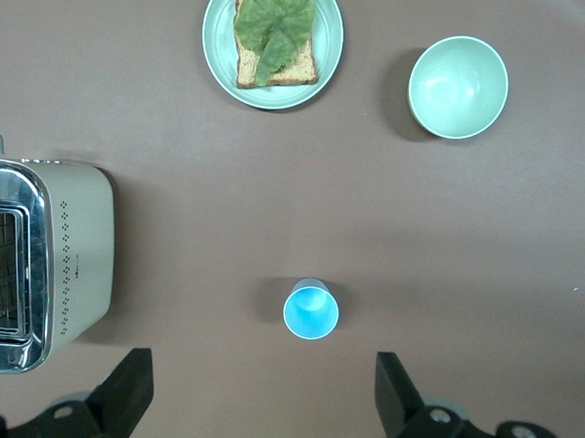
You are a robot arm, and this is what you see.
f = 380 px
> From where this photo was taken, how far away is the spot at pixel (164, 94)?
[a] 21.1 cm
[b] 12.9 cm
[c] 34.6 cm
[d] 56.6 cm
[d] 56.6 cm
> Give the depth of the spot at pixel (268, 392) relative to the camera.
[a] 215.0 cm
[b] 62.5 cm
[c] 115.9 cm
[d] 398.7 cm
[b] 62.5 cm
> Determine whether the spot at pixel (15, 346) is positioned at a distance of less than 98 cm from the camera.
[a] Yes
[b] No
[a] Yes
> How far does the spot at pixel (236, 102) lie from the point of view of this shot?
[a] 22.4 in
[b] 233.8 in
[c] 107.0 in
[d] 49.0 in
[a] 22.4 in
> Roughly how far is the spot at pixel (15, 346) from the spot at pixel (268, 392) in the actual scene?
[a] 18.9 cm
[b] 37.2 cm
[b] 37.2 cm
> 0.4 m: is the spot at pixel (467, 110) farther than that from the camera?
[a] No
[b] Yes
[b] Yes
